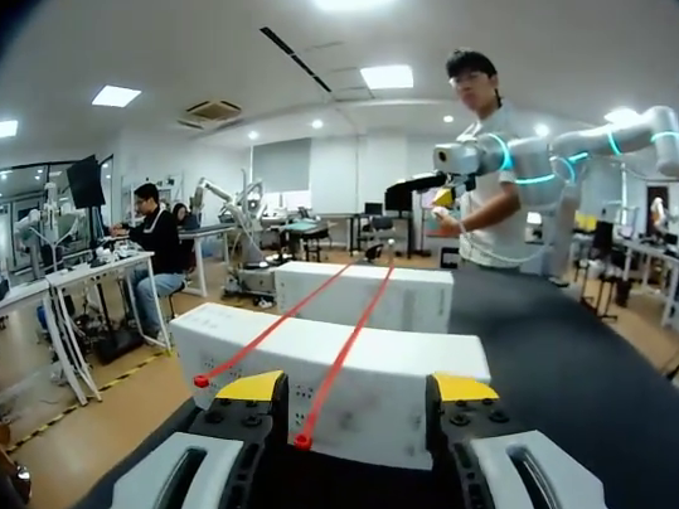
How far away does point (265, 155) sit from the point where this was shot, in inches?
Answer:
Close to 224.8 in.
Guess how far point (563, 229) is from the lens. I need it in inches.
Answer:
About 71.8 in.
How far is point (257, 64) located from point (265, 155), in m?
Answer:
The distance is about 3.503 m.
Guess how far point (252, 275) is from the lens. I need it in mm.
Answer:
Its depth is about 2669 mm.
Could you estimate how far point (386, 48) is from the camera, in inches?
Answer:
It's 82.3 in away.
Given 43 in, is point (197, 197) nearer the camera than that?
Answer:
No.
